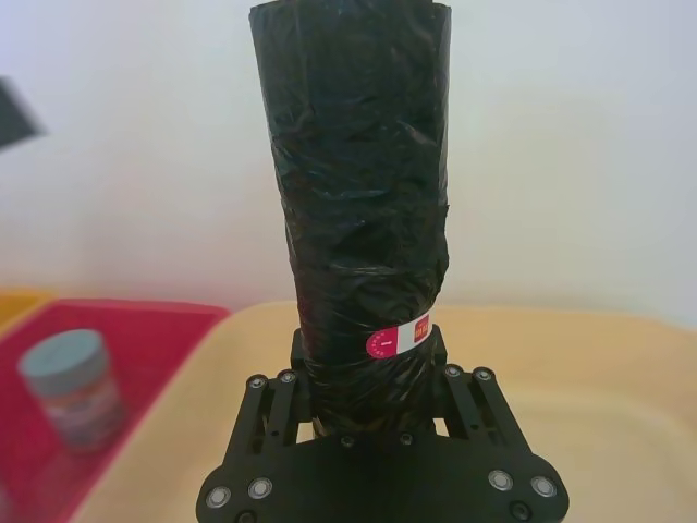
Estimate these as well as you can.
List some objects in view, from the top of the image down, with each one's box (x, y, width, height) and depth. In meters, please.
red plastic bin: [0, 300, 230, 223]; 0.375 m
beige plastic bin: [75, 303, 622, 220]; 0.325 m
jar with grey lid: [19, 329, 105, 122]; 0.282 m

